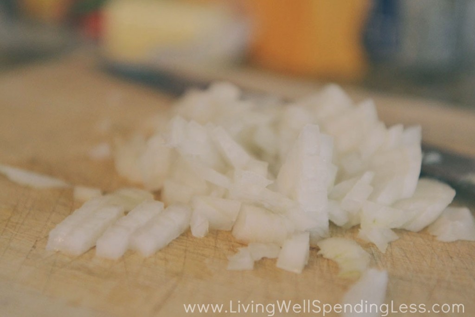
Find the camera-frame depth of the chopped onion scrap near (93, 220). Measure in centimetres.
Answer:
From the lens, the chopped onion scrap near (93, 220) is about 19.5 cm away.
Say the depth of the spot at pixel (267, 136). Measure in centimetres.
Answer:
The distance from the camera to the spot at pixel (267, 136) comes out to 23.1 cm.
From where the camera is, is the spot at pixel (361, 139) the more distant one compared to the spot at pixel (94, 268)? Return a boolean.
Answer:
true
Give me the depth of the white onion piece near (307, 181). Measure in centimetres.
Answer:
The white onion piece near (307, 181) lies at roughly 19.8 cm from the camera.
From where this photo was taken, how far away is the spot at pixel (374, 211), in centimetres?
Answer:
In camera coordinates, the spot at pixel (374, 211) has a depth of 20.1 cm.
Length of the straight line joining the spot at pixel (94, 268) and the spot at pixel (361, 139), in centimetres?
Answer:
The 3D distance between the spot at pixel (94, 268) and the spot at pixel (361, 139) comes to 9.3 cm.
